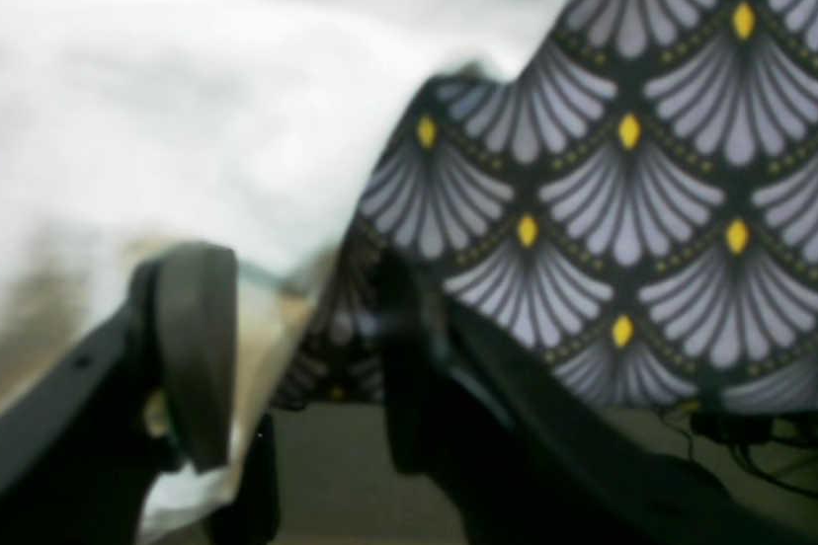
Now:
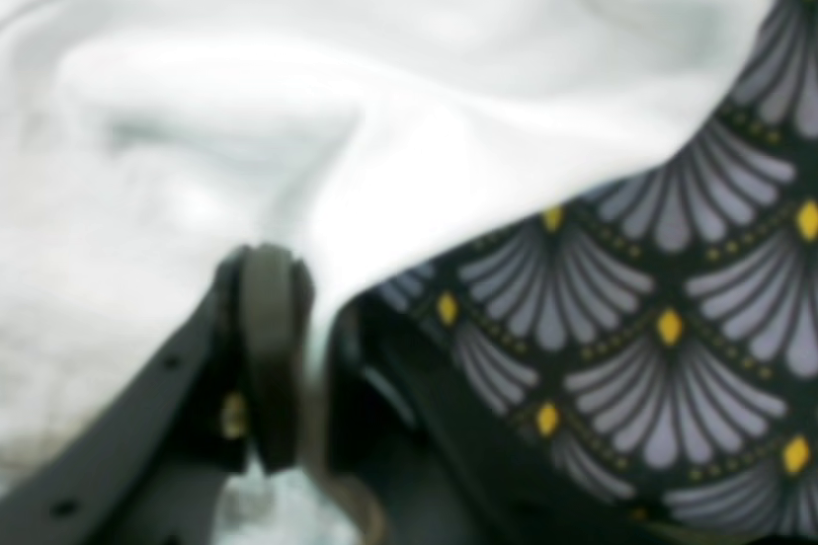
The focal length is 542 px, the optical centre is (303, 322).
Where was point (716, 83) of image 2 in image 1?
[555, 10]
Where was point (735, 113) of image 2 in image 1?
[569, 38]
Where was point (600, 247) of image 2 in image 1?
[468, 161]
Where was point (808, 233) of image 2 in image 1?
[628, 142]
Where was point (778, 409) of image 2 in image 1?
[607, 294]
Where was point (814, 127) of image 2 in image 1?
[632, 48]
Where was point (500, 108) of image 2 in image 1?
[375, 29]
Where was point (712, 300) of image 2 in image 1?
[559, 205]
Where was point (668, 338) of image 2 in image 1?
[526, 240]
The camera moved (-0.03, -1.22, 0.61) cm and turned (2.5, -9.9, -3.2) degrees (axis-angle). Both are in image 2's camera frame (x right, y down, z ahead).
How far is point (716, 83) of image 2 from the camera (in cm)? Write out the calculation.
Match in image 1: (555, 10)
Lens distortion: small
Without the rotation = (555, 10) rotated by (-2.5, 9.9, 3.2) degrees = (691, 28)
Disparity in y = 28 - 83 = -55 px
Pixels from centre = 28 - 322 = -294 px
Depth = (focal length * move down - pixels from centre * move ahead) / disparity = (542 * (-1.22) - (-294) * 0.61) / (-55) = (-661.24 - (-179.34)) / (-55) = -481.9 / (-55) = 8.8 cm
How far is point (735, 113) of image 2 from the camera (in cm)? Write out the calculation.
Match in image 1: (569, 38)
Lens distortion: small
Without the rotation = (569, 38) rotated by (-2.5, 9.9, 3.2) degrees = (706, 57)
Disparity in y = 57 - 113 = -56 px
Pixels from centre = 57 - 322 = -265 px
Depth = (focal length * move down - pixels from centre * move ahead) / disparity = (542 * (-1.22) - (-265) * 0.61) / (-56) = (-661.24 - (-161.65)) / (-56) = -499.59 / (-56) = 8.9 cm
